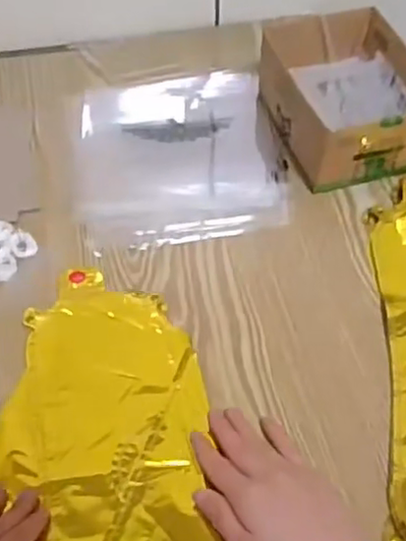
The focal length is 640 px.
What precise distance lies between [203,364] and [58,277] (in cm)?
16.2

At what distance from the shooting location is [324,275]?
59.0 centimetres

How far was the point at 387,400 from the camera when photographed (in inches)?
19.62

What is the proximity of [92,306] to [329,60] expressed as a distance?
0.390 m

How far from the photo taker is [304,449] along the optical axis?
474 millimetres

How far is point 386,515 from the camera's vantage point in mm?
437

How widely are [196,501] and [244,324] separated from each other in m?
0.172

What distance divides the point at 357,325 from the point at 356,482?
144 millimetres

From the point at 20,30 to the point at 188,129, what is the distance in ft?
0.847

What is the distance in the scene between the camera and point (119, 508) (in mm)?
435

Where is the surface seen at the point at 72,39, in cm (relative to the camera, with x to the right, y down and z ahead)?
(-16.0, -26.9, 83.5)

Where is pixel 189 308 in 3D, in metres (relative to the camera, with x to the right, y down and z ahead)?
(-0.013, 0.035, 0.565)

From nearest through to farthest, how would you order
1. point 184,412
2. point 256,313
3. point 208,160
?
point 184,412
point 256,313
point 208,160

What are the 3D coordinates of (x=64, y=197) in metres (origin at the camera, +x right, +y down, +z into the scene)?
(-0.139, -0.069, 0.659)

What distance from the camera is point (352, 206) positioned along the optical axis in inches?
25.53

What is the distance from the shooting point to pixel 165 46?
2.854 ft

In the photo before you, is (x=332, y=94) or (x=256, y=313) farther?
(x=332, y=94)

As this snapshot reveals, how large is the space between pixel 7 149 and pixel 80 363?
11.73 inches

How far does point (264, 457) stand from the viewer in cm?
43.7

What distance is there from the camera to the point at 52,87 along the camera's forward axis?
777 mm

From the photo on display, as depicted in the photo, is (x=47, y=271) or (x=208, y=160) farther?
(x=208, y=160)

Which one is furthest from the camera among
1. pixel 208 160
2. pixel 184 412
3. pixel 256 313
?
pixel 208 160

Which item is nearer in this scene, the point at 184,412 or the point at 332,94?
the point at 184,412
